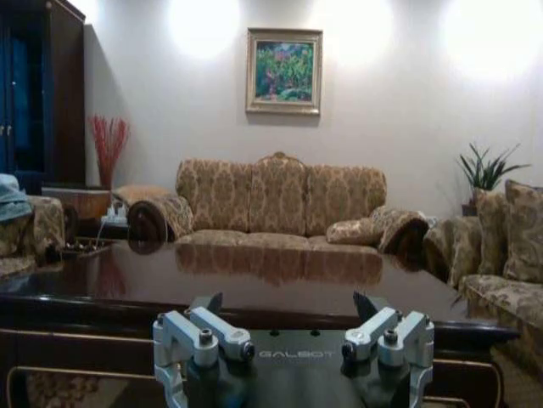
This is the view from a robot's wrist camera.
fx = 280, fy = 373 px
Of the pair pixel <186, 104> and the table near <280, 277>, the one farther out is pixel <186, 104>.
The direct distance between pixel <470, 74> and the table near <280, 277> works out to 9.4 ft.
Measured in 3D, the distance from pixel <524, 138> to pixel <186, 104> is 11.6 ft.
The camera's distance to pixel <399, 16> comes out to 9.2 ft.
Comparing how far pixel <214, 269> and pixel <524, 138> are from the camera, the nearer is pixel <214, 269>.
